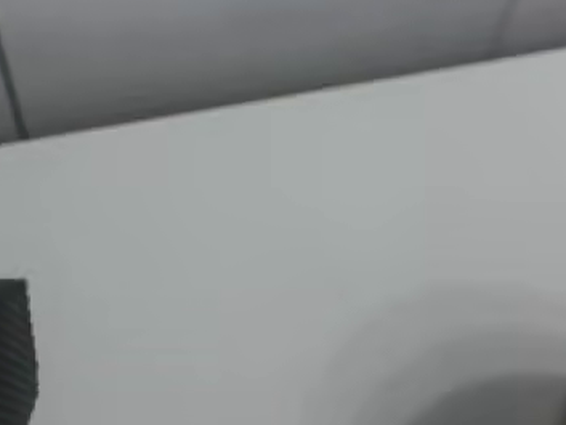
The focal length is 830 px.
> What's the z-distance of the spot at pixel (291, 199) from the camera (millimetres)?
Its depth is about 492 millimetres.
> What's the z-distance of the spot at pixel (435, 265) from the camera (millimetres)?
Its depth is about 485 millimetres.
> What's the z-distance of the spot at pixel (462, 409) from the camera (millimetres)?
Its depth is about 445 millimetres.
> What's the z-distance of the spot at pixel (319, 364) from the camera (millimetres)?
Its depth is about 449 millimetres.
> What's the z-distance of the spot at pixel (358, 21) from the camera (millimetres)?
Its depth is about 601 millimetres.
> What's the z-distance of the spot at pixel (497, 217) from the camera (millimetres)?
Its depth is about 505 millimetres.
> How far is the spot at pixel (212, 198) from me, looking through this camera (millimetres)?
Around 485 millimetres.
